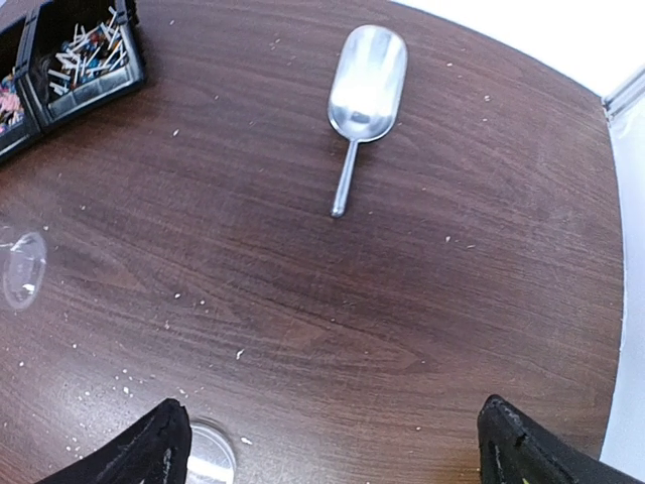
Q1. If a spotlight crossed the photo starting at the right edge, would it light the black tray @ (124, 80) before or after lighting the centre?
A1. after

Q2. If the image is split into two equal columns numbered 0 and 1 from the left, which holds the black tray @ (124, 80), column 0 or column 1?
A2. column 0

